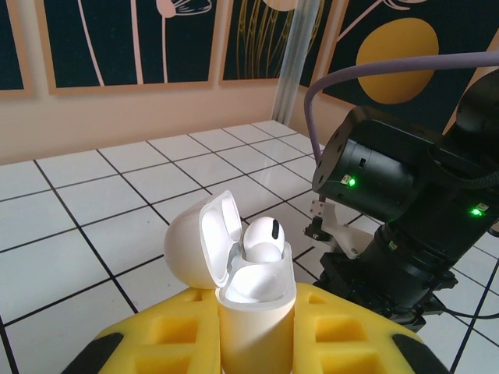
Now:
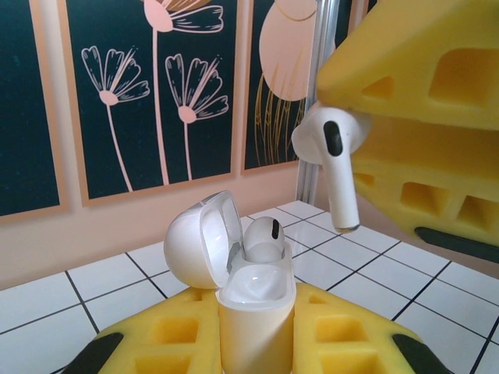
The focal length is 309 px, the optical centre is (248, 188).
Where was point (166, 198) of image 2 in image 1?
[140, 98]
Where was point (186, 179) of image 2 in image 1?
[162, 81]
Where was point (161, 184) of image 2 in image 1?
[135, 82]
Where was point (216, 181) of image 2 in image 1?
[192, 88]
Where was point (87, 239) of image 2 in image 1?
[56, 131]
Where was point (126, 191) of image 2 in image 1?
[97, 84]
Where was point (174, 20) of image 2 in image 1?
out of view
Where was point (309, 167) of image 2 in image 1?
[288, 88]
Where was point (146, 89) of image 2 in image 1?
out of view
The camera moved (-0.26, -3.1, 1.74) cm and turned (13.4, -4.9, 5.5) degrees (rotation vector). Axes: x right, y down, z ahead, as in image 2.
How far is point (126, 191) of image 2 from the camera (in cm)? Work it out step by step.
In image 1: (97, 84)
Lens distortion: small
With the camera's turn undone = (97, 84) rotated by (-13.4, 4.9, -5.5) degrees = (129, 174)
Disparity in y = 174 - 191 = -17 px
Pixels from centre = 174 - 188 = -14 px
Depth = (focal length * move down - pixels from centre * move ahead) / disparity = (309 * (-3.1) - (-14) * 1.74) / (-17) = (-957.9 - (-24.36)) / (-17) = -933.54 / (-17) = 54.9 cm
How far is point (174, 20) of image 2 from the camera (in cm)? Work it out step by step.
In image 1: out of view, so can't triangulate
Depth ~ 53.1 cm
